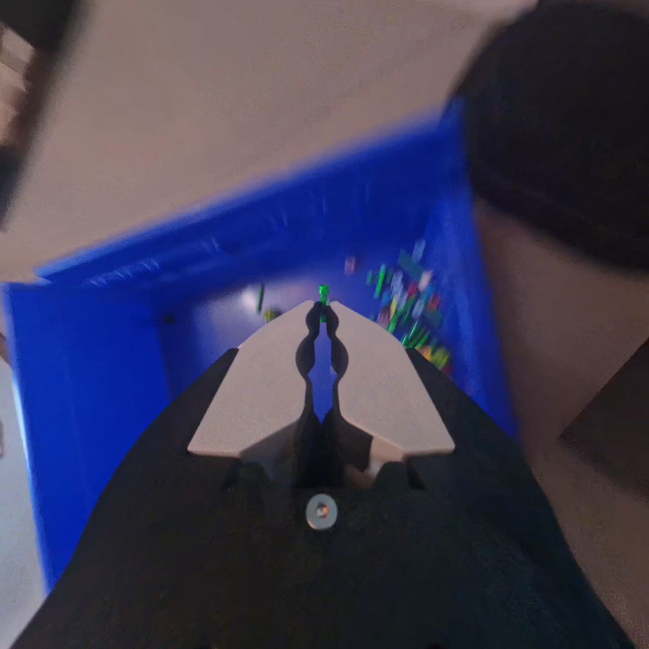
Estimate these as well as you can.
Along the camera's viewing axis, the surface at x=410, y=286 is 8.1 in out.
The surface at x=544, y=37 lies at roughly 6.5 in from the camera.
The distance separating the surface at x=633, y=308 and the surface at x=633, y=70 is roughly 5.4 in.
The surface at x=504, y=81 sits 6.8 in from the camera.
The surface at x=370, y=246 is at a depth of 8.4 in.
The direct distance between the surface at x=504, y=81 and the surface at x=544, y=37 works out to 1.2 in.
